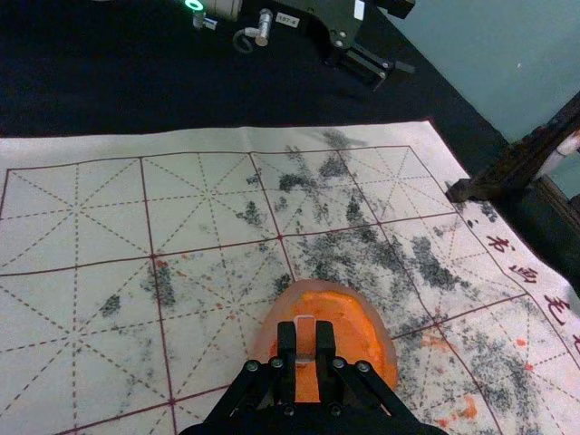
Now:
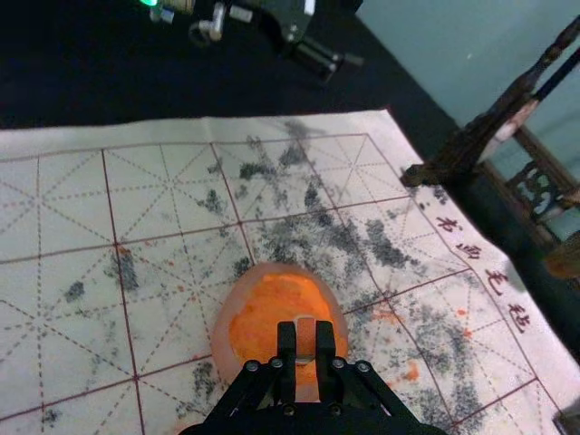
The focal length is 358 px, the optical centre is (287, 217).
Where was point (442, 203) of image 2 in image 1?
[492, 220]
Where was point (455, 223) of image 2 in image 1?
[507, 242]
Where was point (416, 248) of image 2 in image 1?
[466, 269]
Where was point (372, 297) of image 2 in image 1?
[421, 322]
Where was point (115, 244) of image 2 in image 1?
[152, 256]
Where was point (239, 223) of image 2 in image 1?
[279, 237]
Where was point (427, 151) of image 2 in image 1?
[473, 165]
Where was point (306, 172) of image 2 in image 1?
[348, 185]
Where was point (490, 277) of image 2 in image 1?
[550, 304]
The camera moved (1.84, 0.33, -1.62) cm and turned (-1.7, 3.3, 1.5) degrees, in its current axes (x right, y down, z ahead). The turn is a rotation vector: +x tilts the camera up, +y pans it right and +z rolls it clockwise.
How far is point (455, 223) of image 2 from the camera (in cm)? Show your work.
Same point in image 1: (507, 242)
Lens distortion: small
Without the rotation = (507, 242) rotated by (1.7, -3.3, -1.5) degrees = (480, 225)
Disparity in x = 480 - 455 = 25 px
Pixels from centre = 480 - 287 = 193 px
Depth = (focal length * move right - pixels from centre * move ahead) / disparity = (358 * 1.84 - 193 * (-1.62)) / 25 = (658.72 - (-312.66)) / 25 = 971.38 / 25 = 38.9 cm
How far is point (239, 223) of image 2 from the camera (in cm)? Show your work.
Same point in image 1: (279, 237)
Lens distortion: small
Without the rotation = (279, 237) rotated by (1.7, -3.3, -1.5) degrees = (259, 227)
Disparity in x = 259 - 239 = 20 px
Pixels from centre = 259 - 287 = -28 px
Depth = (focal length * move right - pixels from centre * move ahead) / disparity = (358 * 1.84 - (-28) * (-1.62)) / 20 = (658.72 - 45.36) / 20 = 613.36 / 20 = 30.7 cm
